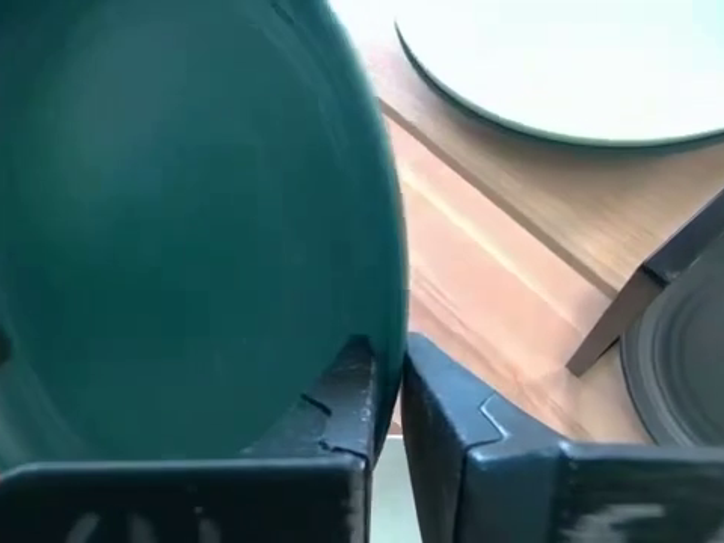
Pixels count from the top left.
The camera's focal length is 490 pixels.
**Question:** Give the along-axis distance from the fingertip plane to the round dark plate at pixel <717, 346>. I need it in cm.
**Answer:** 17.3

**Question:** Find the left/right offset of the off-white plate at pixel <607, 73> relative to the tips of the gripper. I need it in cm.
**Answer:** right 11.1

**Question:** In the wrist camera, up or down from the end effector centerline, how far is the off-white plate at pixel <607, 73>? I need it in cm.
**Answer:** up 6.3

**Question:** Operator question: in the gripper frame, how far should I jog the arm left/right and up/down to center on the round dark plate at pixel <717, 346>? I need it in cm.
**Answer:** right 22.6, down 9.4

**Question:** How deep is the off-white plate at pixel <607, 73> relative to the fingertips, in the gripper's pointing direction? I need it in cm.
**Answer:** 14.4

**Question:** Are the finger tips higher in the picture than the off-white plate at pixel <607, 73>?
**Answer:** no

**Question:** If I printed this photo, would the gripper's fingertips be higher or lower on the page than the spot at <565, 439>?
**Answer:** higher

